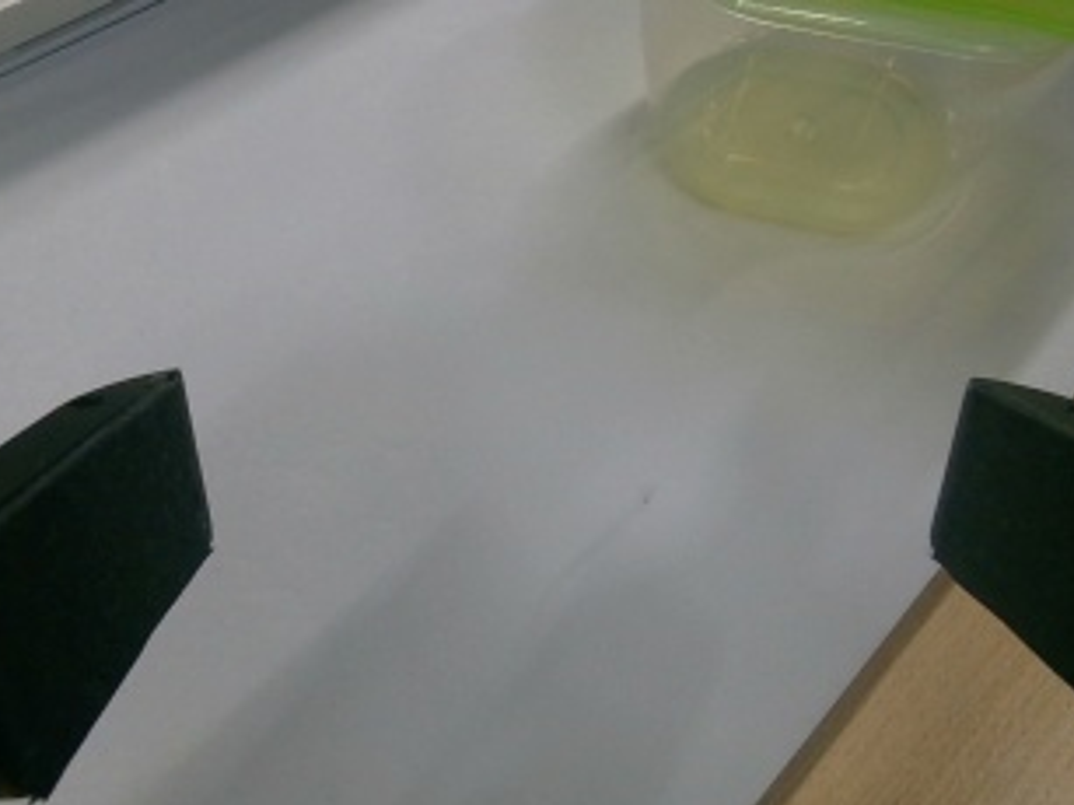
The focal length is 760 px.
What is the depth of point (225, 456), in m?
0.144
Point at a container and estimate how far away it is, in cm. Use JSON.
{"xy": [834, 103], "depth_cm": 19.7}
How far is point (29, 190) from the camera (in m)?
0.183
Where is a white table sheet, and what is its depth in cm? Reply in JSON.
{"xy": [575, 397], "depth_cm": 15.1}
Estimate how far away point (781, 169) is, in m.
0.185
